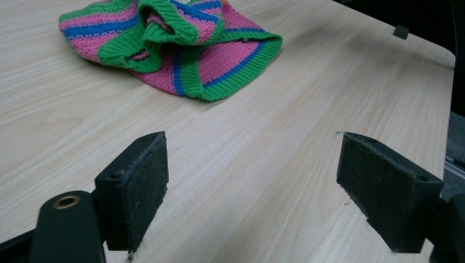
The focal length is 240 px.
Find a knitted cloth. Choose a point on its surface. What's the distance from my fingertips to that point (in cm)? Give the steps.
Where the fingertips would meet: at (254, 145), depth ≈ 11.2 cm
Knitted cloth: at (177, 57), depth ≈ 21.8 cm
Forward = object depth - fingertip depth = 21.8 - 11.2 = 10.6 cm
Right of the fingertips ≈ -6.1 cm
Down from the fingertips ≈ -7.4 cm
Total distance = √(forward² + right² + down²) = √(10.6² + (-6.1)² + (-7.4)²) = 14.3 cm
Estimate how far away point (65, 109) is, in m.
0.172
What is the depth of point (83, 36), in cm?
19.7
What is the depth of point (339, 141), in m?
0.197
